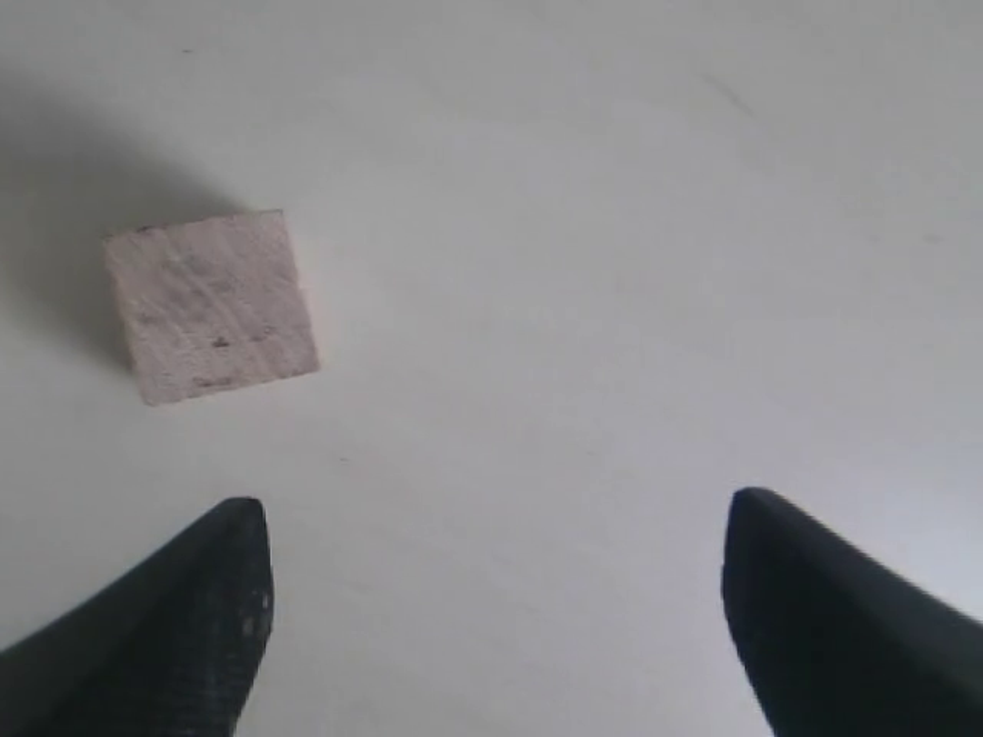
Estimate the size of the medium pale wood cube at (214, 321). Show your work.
Physical size ~ 4.8 cm
Endpoints: (194, 222), (229, 389)
Size in pixels = sqrt((229 - 194)**2 + (389 - 222)**2) = 171 px
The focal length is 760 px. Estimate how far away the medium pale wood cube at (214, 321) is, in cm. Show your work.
Depth = focal length * physical size / size in pixels = 760 * 4.8 / 171 = 21.3 cm
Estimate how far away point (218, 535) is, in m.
0.102
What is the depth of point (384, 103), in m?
0.280
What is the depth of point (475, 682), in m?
0.290
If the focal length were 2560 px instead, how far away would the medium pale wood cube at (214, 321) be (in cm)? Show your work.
Depth = focal length * physical size / size in pixels = 2560 * 4.8 / 171 = 71.9 cm
